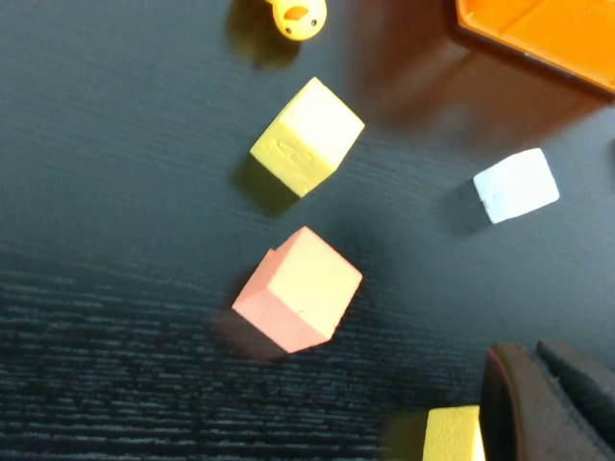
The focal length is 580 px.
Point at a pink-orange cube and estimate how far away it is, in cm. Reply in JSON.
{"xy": [295, 298], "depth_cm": 25.1}
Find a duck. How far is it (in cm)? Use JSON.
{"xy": [300, 19], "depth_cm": 32.8}
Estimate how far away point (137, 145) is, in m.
0.277
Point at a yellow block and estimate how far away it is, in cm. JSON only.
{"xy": [308, 139], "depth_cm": 28.2}
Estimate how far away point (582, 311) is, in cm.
40.4
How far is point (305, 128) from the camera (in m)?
0.283
